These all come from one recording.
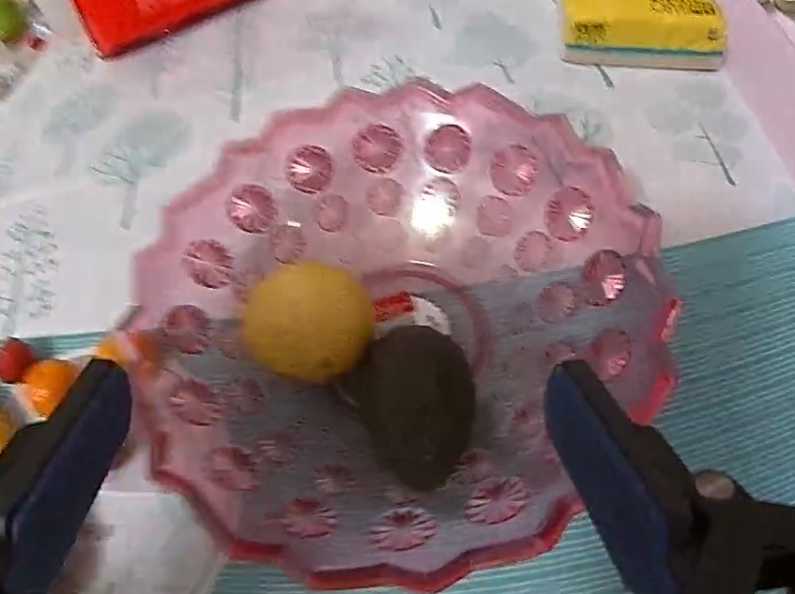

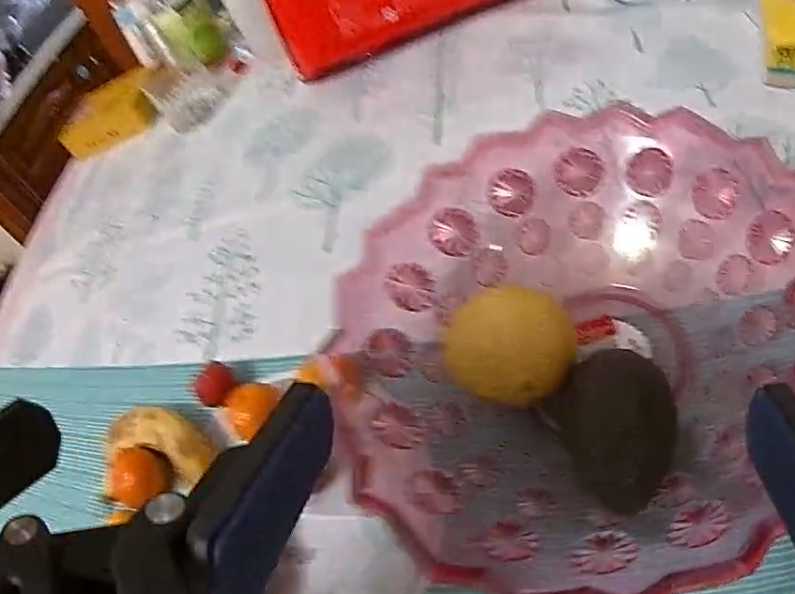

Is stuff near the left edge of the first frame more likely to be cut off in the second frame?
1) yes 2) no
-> 2
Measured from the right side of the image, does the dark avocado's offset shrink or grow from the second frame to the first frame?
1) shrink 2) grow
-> 2
